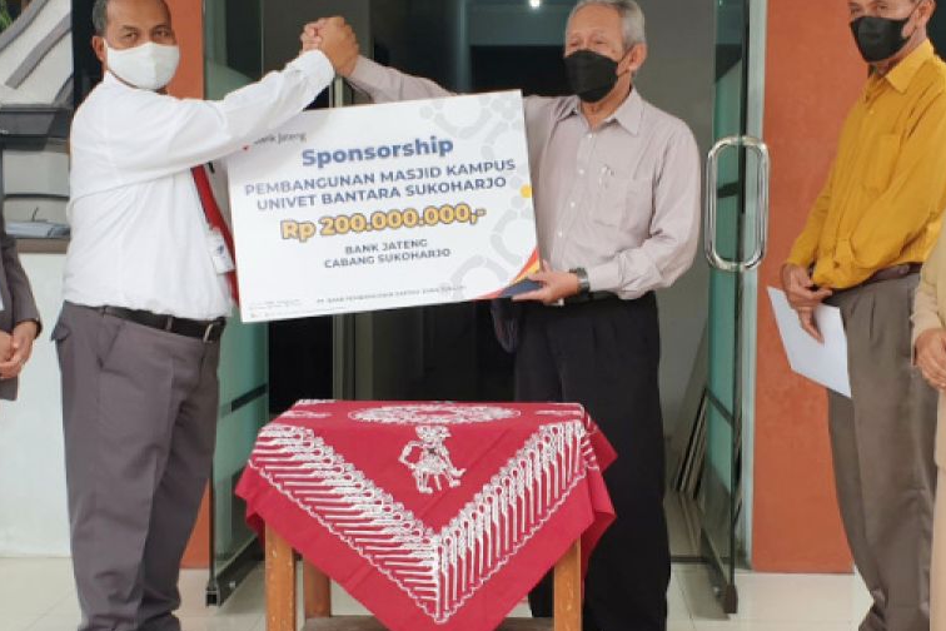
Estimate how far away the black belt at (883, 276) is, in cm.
323.2
